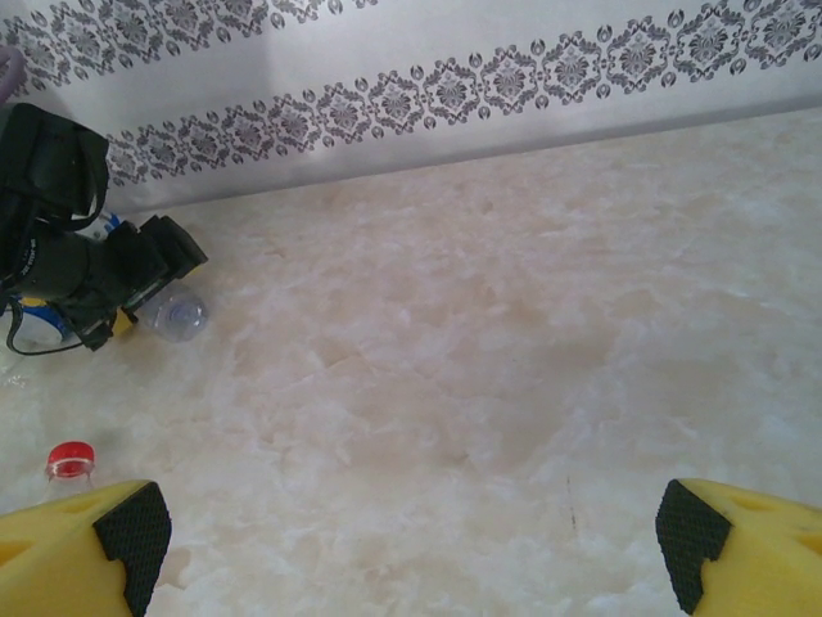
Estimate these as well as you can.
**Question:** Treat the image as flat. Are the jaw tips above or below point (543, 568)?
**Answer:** Above.

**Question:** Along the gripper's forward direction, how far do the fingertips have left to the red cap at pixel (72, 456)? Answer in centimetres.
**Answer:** 22.9 cm.

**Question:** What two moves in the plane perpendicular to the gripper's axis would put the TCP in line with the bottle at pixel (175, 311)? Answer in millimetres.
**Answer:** Left: 219 mm, then down: 130 mm.

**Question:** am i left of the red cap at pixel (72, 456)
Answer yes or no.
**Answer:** No.

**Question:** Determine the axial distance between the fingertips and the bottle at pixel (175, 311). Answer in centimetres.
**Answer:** 35.6 cm.

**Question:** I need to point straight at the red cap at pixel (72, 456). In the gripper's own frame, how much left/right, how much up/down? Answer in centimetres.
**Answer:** Left: 25.8 cm, then down: 19.2 cm.

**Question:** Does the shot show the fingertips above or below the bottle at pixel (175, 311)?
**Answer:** Below.

